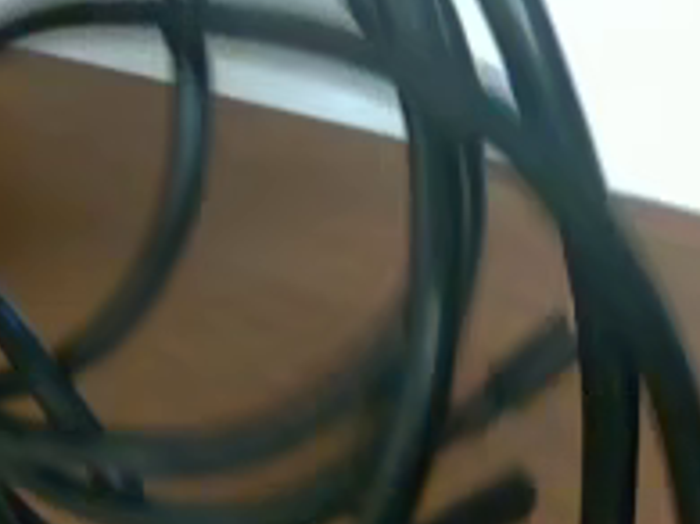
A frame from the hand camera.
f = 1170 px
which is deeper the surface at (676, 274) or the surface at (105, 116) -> the surface at (105, 116)
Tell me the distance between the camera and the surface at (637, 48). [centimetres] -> 66.1 centimetres
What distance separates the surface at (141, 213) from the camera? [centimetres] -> 81.0 centimetres
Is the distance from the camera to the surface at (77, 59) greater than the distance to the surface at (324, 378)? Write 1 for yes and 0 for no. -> 1
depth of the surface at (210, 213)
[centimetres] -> 79.7 centimetres
